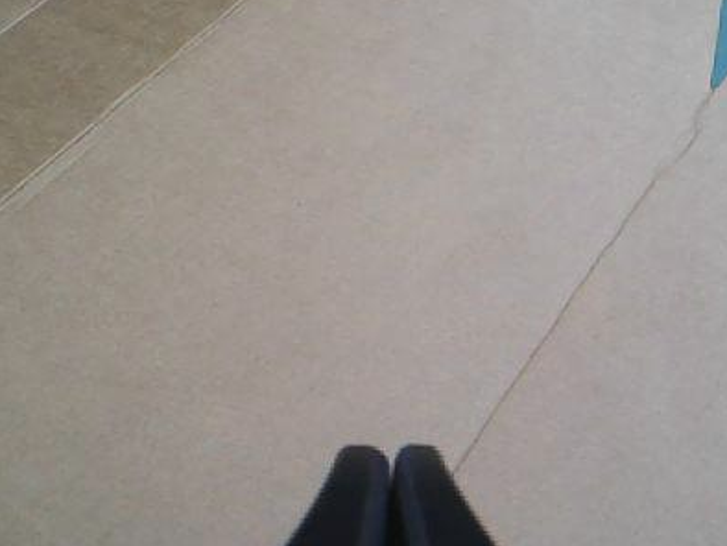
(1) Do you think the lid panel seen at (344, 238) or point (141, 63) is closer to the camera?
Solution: lid panel seen at (344, 238)
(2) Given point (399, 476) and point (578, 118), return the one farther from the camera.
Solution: point (578, 118)
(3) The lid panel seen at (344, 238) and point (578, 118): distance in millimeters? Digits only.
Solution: 106
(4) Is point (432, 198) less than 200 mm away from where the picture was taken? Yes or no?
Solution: No.
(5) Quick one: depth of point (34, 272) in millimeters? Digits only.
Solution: 321
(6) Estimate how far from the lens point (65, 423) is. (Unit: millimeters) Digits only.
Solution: 286
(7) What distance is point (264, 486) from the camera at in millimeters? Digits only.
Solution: 271
